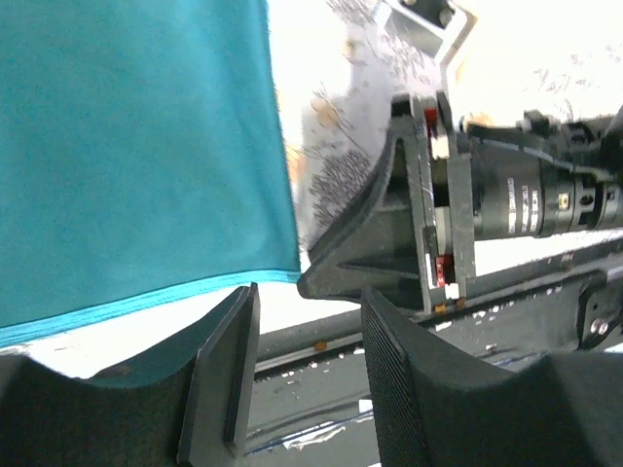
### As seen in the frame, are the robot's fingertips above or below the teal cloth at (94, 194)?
below

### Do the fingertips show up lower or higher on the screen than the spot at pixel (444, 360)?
higher

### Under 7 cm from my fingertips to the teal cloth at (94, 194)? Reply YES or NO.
NO

